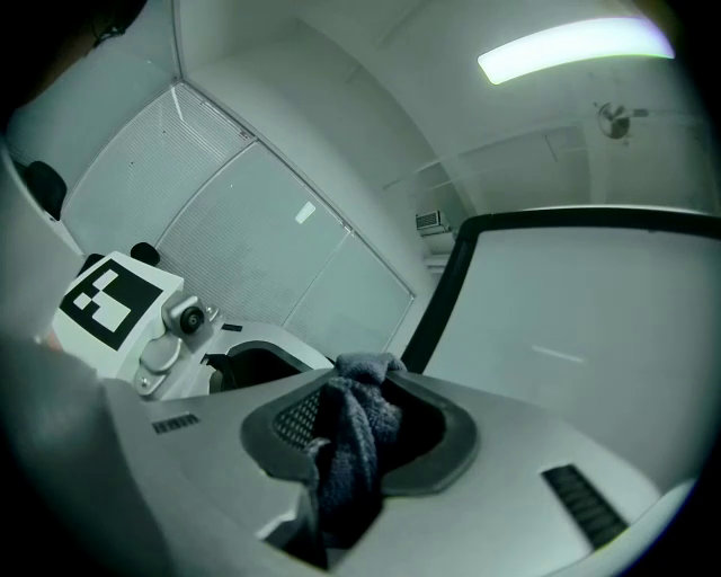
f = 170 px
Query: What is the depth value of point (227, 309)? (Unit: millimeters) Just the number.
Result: 1052
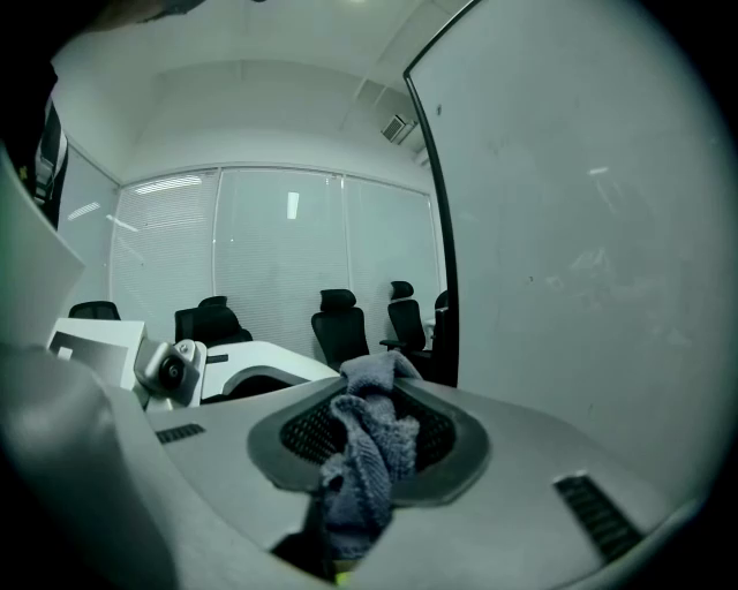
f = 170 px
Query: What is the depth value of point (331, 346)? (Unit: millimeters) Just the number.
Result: 1231
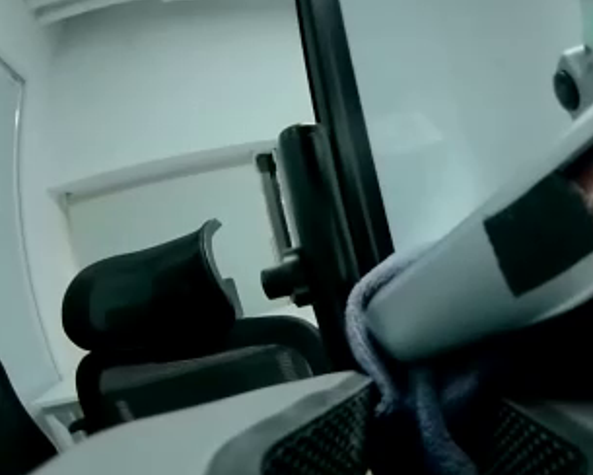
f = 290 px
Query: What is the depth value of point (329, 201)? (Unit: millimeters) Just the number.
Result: 114
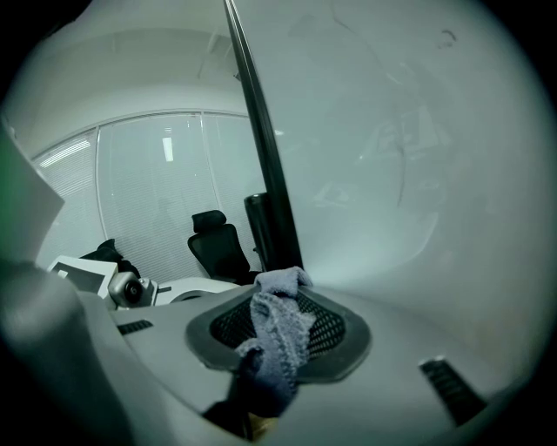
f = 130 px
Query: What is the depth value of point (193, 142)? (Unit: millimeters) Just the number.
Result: 1096
